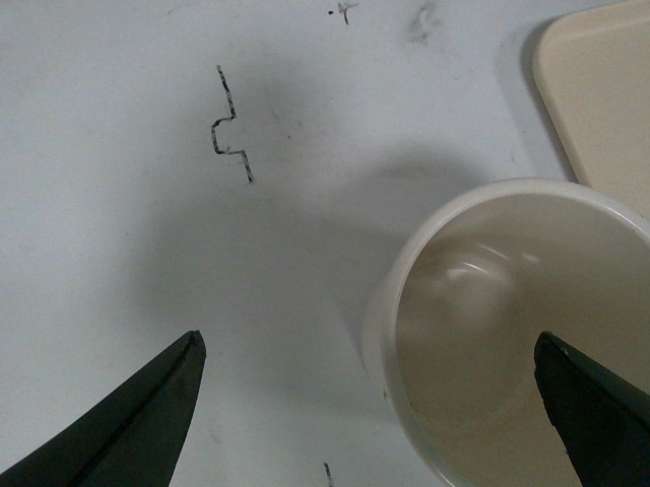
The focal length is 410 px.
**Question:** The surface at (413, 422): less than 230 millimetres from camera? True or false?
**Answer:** true

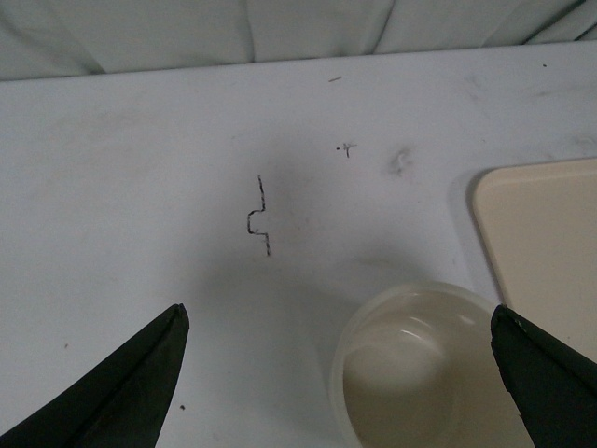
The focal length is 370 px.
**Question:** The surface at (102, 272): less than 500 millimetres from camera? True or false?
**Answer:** true

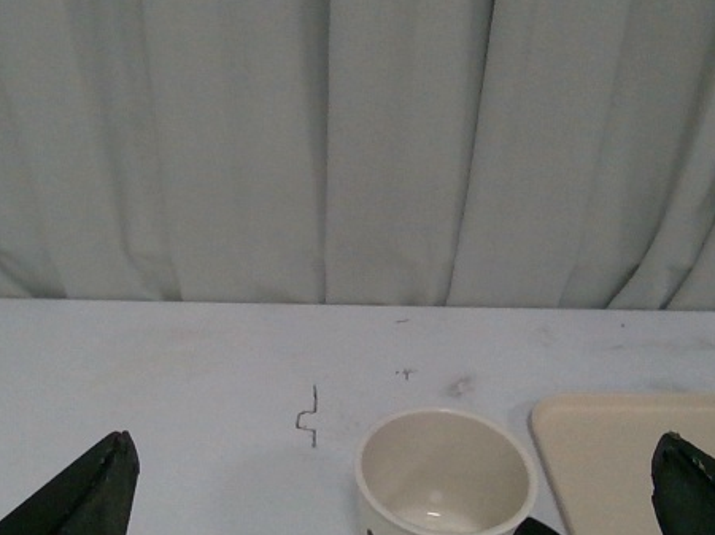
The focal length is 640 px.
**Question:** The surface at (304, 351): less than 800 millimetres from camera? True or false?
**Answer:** true

